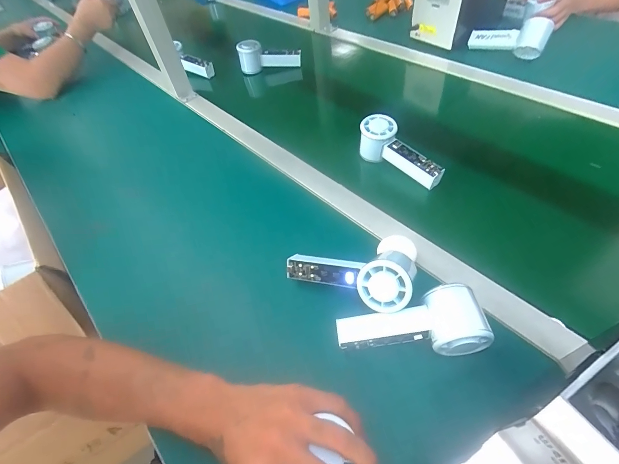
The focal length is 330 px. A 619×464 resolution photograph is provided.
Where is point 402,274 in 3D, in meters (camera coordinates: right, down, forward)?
(0.097, 0.045, 0.341)

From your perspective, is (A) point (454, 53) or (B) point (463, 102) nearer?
(A) point (454, 53)

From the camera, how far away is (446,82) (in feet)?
2.56

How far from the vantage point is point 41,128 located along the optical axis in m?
0.88

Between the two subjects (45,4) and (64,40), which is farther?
(45,4)

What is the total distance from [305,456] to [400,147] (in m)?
0.43

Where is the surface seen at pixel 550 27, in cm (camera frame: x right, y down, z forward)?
(46.4, -39.4, 62.7)

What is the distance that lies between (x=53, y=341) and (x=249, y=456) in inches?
10.59

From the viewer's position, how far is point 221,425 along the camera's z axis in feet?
0.91

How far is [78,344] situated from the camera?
35.5 centimetres

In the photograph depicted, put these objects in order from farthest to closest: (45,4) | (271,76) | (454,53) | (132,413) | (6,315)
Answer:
1. (45,4)
2. (271,76)
3. (454,53)
4. (6,315)
5. (132,413)

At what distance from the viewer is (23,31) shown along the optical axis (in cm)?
104.9

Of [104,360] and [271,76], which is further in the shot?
[271,76]

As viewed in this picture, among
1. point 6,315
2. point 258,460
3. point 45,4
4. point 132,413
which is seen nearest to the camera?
point 258,460

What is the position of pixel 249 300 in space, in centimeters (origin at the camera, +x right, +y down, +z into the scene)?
(-18.7, 21.5, 101.8)

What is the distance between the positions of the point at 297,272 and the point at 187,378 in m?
0.17

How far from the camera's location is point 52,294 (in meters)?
0.46

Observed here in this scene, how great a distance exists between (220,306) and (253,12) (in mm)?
983

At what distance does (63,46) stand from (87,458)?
1.04 metres

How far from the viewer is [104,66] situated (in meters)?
0.92

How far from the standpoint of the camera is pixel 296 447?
0.788ft

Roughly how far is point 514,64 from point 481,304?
2.163 feet

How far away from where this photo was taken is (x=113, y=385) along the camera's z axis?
31.6 centimetres
